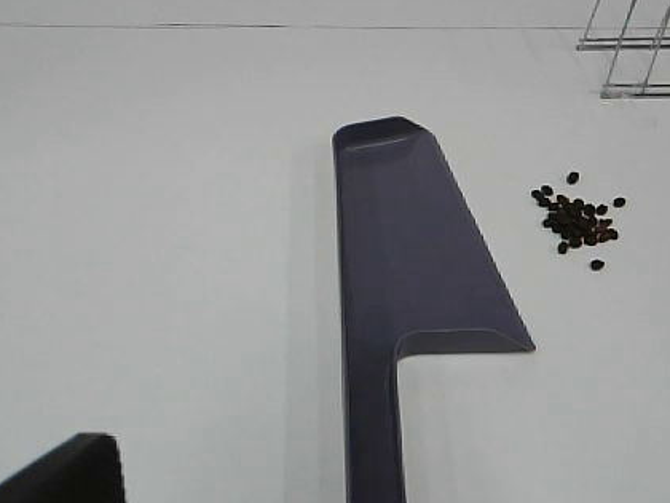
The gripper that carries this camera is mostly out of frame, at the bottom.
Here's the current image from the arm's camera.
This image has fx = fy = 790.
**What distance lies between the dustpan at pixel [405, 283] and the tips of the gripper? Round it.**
37cm.

